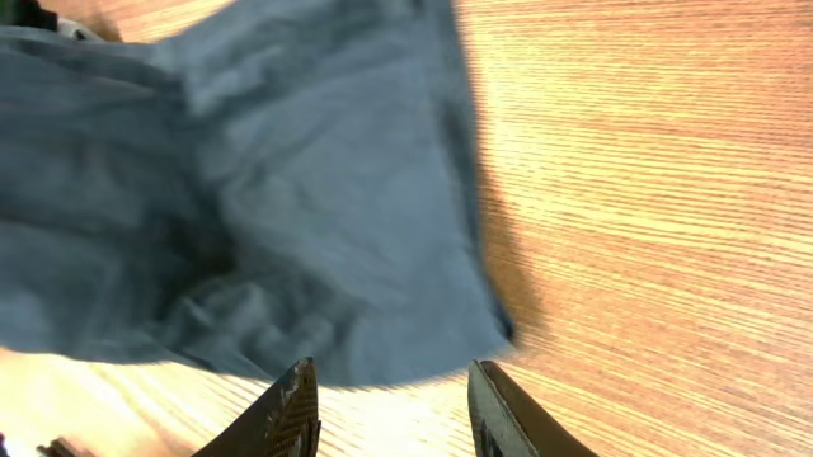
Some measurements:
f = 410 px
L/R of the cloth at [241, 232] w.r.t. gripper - Left
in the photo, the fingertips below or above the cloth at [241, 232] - Below
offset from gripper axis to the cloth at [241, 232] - 13 cm left / 7 cm down
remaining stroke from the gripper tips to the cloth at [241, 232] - 22 cm
